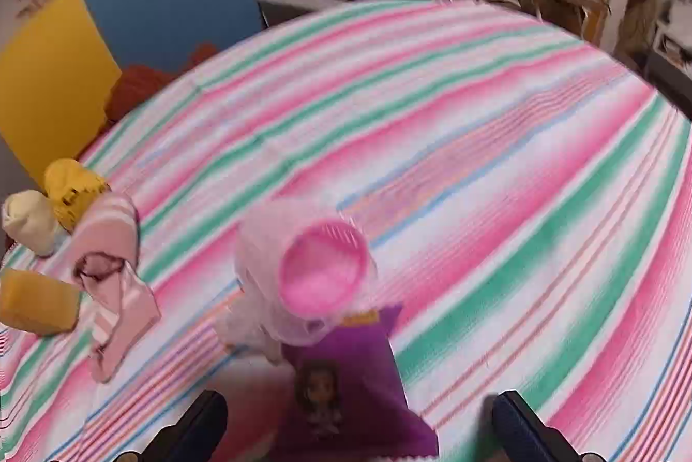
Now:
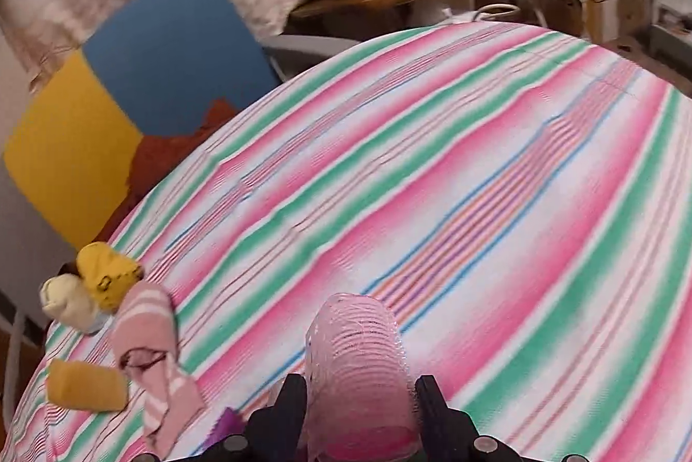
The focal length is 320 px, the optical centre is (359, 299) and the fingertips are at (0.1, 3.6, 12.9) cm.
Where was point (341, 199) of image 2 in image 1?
[324, 127]
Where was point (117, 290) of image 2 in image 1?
[81, 205]
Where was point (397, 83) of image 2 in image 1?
[392, 40]
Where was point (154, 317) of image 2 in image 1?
[117, 223]
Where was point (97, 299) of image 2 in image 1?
[59, 214]
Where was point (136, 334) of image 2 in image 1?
[95, 240]
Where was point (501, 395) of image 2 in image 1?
[476, 311]
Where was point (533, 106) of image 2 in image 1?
[521, 78]
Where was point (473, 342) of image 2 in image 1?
[446, 259]
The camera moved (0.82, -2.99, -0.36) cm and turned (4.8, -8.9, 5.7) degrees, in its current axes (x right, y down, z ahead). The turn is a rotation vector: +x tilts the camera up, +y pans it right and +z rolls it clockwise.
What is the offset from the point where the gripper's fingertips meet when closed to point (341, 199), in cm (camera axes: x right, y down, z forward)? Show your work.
Same point in image 1: (324, 127)
Lens distortion: too large to triangulate
Estimated depth ~ 19.7 cm
Right of the camera ~ -1.2 cm
Down from the camera ~ -6.4 cm
From the fingertips = (right, down, depth) - fingertips = (-1.2, -6.4, 19.7) - (0.1, 3.6, 12.9) = (-1.3, -10.0, 6.8) cm
Between the fingers? no
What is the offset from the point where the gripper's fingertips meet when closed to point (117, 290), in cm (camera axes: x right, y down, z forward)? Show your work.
Same point in image 1: (81, 205)
Lens distortion: too large to triangulate
Estimated depth ~ 21.0 cm
Right of the camera ~ -20.2 cm
Down from the camera ~ -0.7 cm
From the fingertips = (right, down, depth) - fingertips = (-20.2, -0.7, 21.0) - (0.1, 3.6, 12.9) = (-20.3, -4.3, 8.1) cm
Between the fingers? no
